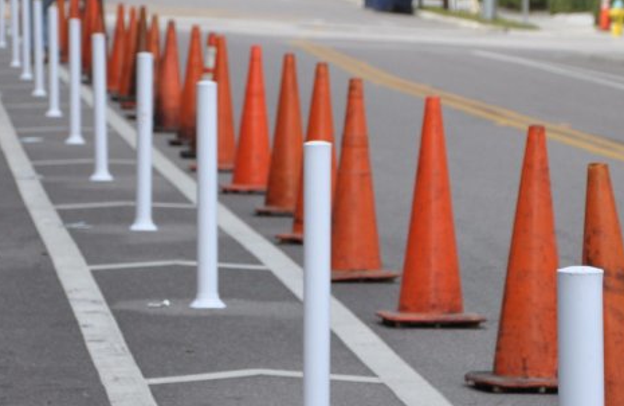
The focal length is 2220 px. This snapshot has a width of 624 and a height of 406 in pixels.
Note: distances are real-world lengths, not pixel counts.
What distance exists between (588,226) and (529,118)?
14762 mm

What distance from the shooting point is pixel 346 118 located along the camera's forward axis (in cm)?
1033

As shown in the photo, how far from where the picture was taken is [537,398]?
7.88 m

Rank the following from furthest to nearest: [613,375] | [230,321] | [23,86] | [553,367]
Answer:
[23,86], [230,321], [553,367], [613,375]

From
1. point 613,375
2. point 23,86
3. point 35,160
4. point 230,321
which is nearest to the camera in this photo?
point 613,375

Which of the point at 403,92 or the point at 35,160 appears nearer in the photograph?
the point at 35,160

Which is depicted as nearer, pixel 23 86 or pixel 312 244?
pixel 312 244

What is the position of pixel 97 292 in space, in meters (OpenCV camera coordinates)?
(-0.98, 0.41, 10.14)

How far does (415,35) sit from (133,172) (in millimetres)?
27013

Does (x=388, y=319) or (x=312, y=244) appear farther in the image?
(x=388, y=319)

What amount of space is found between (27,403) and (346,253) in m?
3.11

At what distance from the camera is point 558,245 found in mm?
12148

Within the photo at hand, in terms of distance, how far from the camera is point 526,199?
26.2 feet

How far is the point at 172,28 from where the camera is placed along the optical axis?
18.6 m

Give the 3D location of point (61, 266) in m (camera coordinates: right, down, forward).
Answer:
(-1.24, 0.31, 10.96)

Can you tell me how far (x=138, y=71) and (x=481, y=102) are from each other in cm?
1174

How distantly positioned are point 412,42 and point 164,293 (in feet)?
95.0

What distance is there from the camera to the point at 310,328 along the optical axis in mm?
6878

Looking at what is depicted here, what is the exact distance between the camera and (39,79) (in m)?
21.7

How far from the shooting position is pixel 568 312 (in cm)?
509

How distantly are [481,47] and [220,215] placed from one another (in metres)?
24.7

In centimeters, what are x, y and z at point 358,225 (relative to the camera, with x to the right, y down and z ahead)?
(22, 10, 1038)

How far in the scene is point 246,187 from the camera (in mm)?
14193
